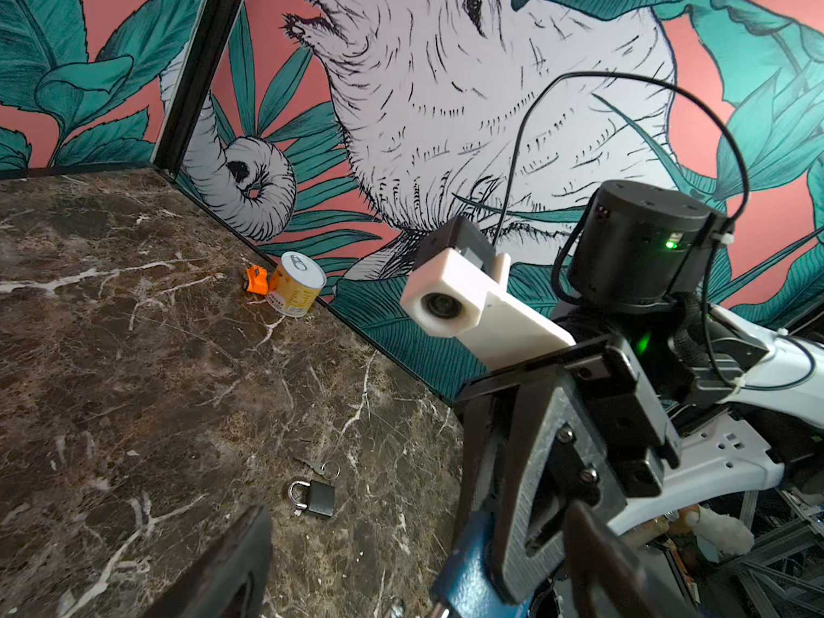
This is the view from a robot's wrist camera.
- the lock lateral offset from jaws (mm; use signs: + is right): -97
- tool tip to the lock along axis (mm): 198
